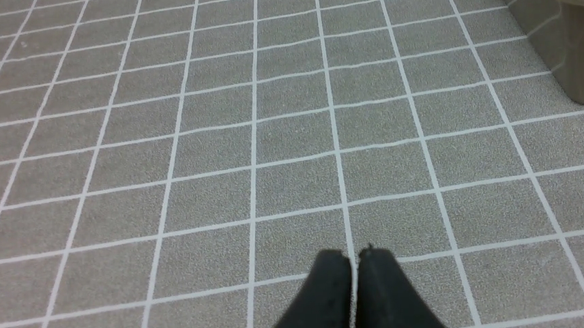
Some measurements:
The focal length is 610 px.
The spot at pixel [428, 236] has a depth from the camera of 289 mm.
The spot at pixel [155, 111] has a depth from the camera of 396 mm.
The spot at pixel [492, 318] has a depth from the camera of 254 mm.
